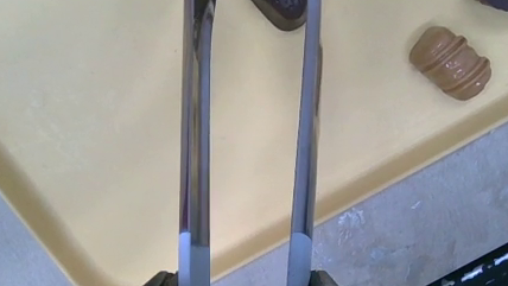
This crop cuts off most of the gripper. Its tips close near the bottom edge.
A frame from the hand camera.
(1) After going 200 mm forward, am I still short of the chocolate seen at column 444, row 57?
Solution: no
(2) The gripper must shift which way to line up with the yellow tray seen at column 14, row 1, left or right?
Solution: left
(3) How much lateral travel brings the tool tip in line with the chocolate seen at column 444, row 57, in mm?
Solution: 77 mm right
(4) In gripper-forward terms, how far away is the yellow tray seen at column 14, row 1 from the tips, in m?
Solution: 0.116 m
